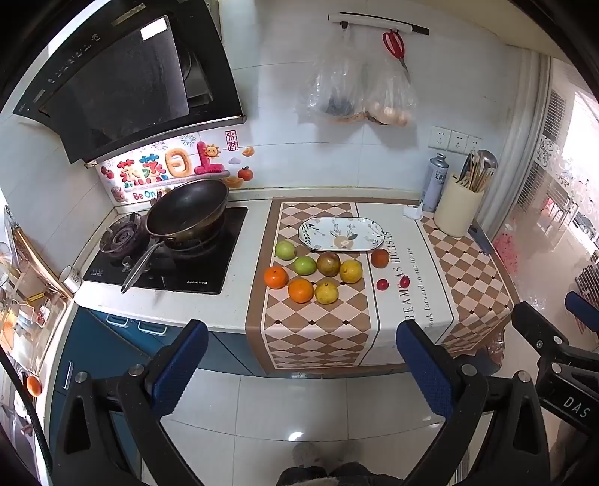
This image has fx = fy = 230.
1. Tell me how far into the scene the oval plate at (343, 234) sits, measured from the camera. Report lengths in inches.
29.0 in.
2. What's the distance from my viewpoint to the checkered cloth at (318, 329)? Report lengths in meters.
0.525 m.
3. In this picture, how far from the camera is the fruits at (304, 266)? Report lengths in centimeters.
61.2 cm.
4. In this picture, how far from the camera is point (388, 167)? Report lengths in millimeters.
793 mm.
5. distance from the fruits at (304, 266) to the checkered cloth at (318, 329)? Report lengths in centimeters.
17.4 cm.
